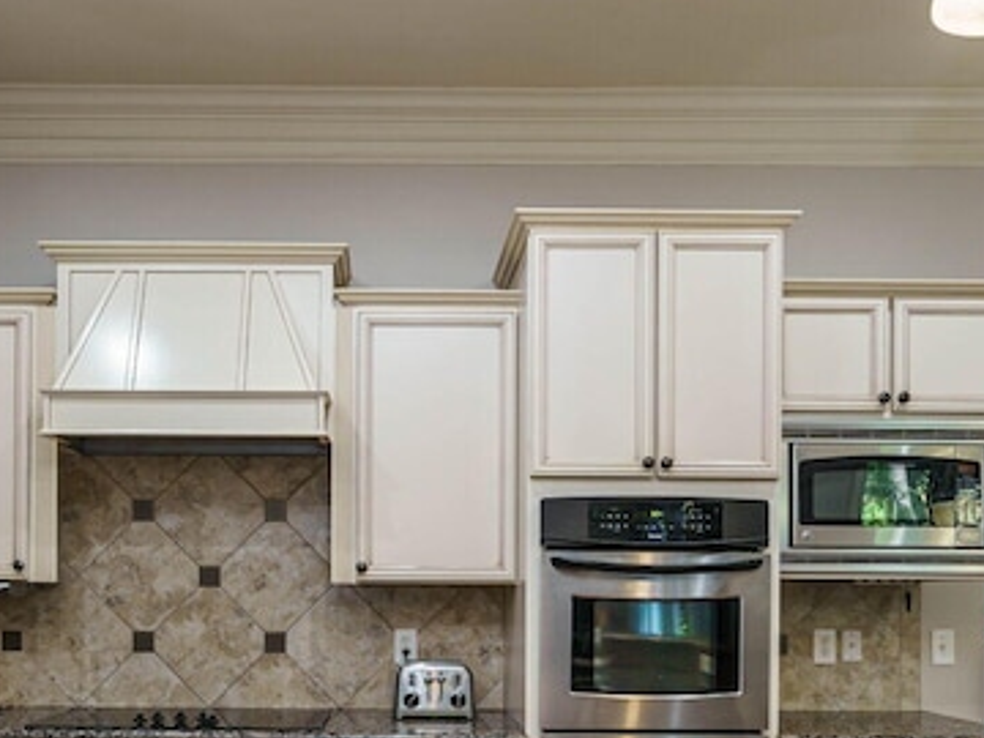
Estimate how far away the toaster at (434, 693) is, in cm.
324.0
